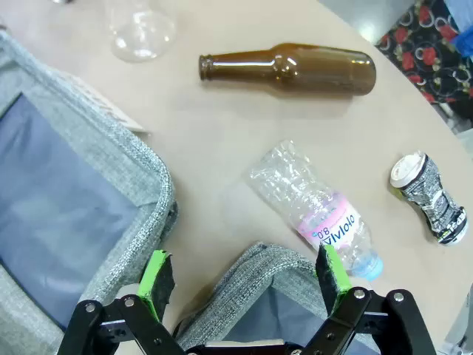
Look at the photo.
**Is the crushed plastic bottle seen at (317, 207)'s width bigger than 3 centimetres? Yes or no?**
yes

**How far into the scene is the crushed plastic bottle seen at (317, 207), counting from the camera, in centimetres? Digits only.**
23.3

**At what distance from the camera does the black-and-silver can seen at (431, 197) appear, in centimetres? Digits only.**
25.5

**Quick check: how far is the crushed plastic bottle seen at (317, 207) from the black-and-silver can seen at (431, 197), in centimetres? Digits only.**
15.6

